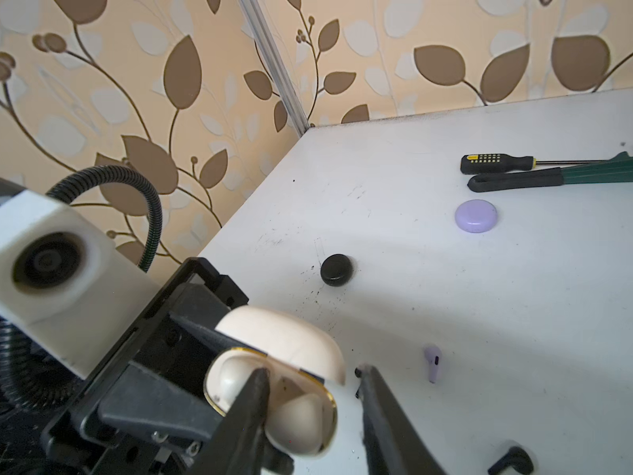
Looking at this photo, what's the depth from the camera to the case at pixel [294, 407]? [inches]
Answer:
3.7 in or so.
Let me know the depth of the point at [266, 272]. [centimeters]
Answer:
Roughly 47.7 cm from the viewpoint.
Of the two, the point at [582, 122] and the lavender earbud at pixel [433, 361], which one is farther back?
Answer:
The point at [582, 122] is deeper.
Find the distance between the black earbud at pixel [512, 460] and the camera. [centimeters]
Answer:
Looks like 21.4 cm.
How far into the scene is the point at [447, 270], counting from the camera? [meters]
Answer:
Close to 0.344 m.
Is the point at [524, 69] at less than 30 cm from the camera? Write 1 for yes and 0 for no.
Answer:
0
